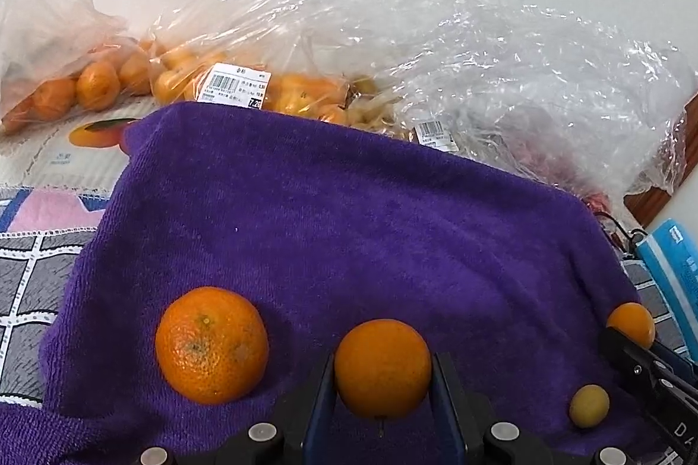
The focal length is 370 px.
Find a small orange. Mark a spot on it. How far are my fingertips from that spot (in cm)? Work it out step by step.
Where the fingertips would meet: at (381, 365), depth ≈ 13.1 cm
Small orange: at (382, 356), depth ≈ 10.5 cm
Forward = object depth - fingertip depth = 10.5 - 13.1 = -2.6 cm
Right of the fingertips ≈ 0.0 cm
Down from the fingertips ≈ -1.0 cm
Total distance = √(forward² + right² + down²) = √((-2.6)² + 0.0² + (-1.0)²) = 2.8 cm
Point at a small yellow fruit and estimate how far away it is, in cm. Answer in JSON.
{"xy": [589, 407], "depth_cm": 16.4}
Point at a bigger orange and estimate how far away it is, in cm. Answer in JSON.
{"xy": [212, 344], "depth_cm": 10.6}
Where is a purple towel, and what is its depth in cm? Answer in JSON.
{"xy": [328, 225], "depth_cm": 20.3}
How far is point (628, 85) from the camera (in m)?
0.186
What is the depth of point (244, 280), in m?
0.160
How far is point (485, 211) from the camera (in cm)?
27.0
